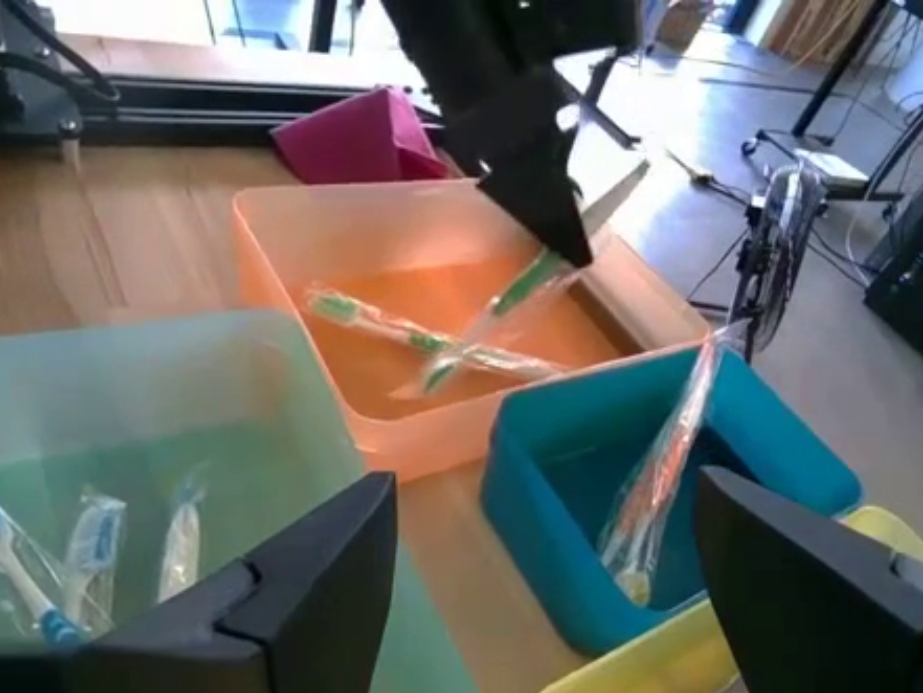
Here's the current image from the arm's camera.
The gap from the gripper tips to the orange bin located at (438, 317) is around 363 mm.
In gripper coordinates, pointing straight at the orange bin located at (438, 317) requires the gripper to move down.
